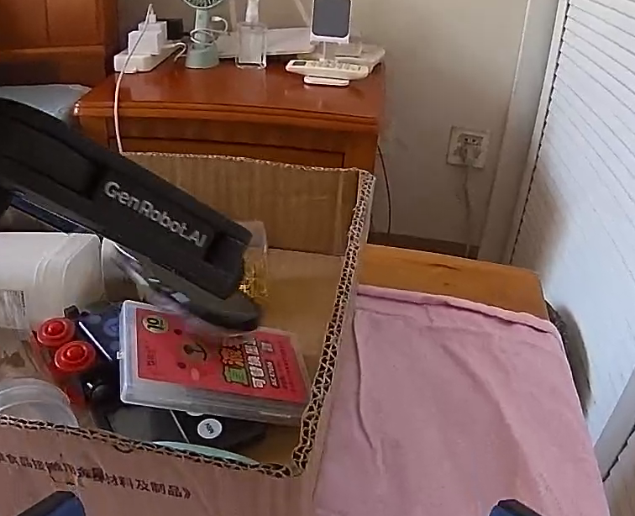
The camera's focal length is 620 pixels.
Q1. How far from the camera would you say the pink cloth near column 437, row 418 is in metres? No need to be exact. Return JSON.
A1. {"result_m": 0.31}

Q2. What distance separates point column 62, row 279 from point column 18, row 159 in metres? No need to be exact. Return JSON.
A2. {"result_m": 0.17}

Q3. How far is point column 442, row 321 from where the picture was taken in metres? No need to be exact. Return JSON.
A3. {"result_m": 0.38}

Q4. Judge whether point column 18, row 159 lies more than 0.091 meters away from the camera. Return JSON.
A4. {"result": true}

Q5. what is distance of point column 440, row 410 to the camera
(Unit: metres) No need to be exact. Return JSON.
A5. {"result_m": 0.32}

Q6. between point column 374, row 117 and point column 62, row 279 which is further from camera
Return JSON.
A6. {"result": "point column 374, row 117"}

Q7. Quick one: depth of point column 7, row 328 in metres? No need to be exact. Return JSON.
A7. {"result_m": 0.31}

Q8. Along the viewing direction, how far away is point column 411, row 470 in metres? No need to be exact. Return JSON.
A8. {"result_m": 0.28}

